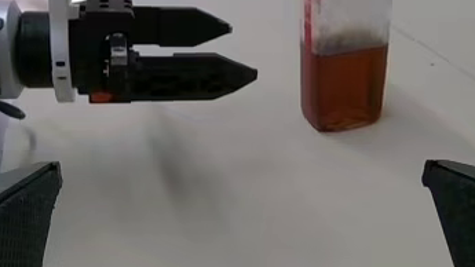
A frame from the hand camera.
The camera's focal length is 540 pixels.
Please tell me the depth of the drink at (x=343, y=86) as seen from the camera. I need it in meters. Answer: Around 0.375 meters.
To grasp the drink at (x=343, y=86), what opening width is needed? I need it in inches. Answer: Around 2.3 inches.
